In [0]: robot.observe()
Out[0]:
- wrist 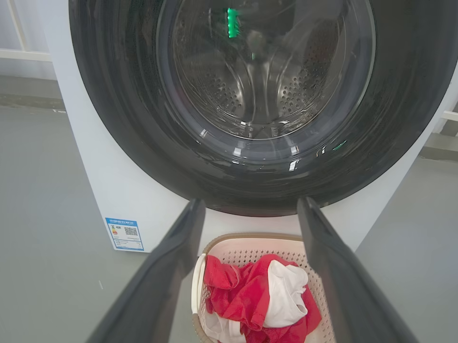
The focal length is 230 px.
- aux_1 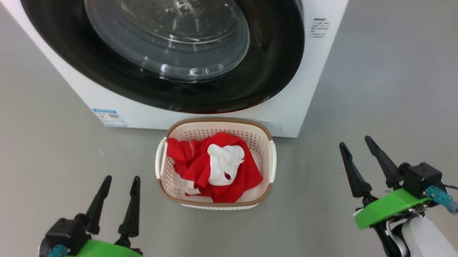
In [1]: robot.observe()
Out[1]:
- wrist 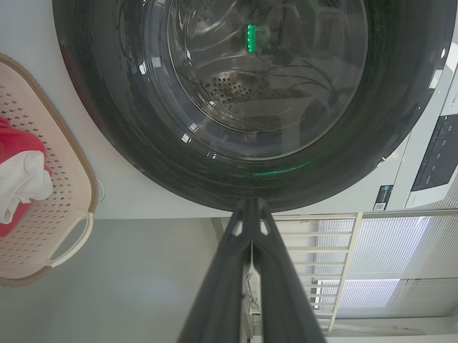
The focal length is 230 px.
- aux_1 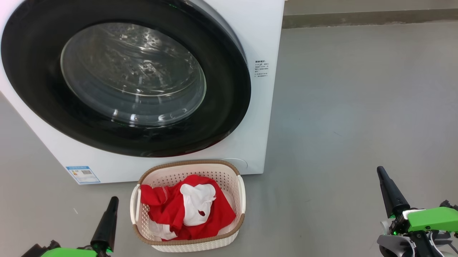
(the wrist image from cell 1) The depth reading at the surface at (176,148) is 15.6in.
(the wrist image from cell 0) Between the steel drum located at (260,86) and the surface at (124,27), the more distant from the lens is the steel drum located at (260,86).
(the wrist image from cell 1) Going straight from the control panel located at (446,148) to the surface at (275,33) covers 14.4in.
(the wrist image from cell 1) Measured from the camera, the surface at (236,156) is 16.4in away.
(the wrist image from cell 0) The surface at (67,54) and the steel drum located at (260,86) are 11.2in apart.
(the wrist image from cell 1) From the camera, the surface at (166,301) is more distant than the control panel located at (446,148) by 25.0in.
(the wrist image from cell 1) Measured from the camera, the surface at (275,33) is 13.3in away.
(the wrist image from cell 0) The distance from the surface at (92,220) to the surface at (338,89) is 28.9in.
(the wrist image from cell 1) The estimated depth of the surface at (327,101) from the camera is 13.9in.
